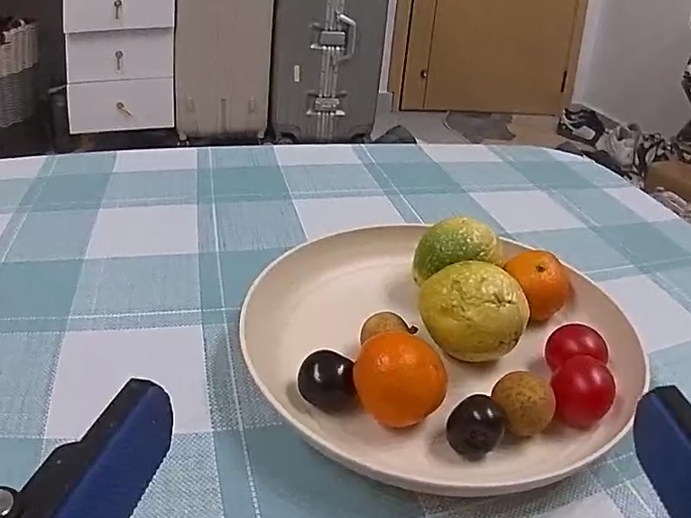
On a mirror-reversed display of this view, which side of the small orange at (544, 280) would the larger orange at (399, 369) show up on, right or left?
right
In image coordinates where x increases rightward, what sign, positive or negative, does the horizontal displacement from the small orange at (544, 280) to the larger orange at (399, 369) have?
negative
